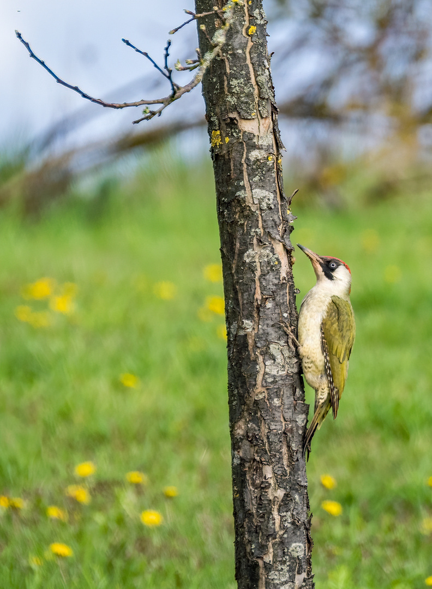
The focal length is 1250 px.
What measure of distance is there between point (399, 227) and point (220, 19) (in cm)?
1576

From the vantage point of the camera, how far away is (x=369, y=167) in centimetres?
2070

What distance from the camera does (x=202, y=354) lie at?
10500 mm

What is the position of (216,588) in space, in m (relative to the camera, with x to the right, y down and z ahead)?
(0.00, 1.36, 5.77)

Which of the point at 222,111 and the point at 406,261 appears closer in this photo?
the point at 222,111

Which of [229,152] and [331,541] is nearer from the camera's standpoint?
[229,152]

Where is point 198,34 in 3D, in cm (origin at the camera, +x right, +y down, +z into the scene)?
(-6, -90, 434)

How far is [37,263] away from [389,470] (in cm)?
795

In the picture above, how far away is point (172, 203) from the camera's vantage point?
21266 mm

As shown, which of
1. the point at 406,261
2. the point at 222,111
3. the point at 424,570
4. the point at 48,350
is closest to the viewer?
the point at 222,111

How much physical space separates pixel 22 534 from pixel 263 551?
2357mm

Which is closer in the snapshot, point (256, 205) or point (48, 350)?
point (256, 205)

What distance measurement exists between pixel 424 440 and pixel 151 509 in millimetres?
2180

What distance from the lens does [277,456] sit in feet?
14.4

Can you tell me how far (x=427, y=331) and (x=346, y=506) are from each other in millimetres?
4911

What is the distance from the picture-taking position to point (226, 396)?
30.9 feet

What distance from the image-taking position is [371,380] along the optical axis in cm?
1002

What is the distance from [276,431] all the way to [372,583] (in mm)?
1876

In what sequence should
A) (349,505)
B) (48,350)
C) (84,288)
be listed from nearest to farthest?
(349,505)
(48,350)
(84,288)

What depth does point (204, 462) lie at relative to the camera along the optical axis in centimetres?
816

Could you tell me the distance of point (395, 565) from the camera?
20.4 ft

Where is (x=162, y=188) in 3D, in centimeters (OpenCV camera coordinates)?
(-93, -183, 2158)

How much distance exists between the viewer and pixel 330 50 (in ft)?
54.9
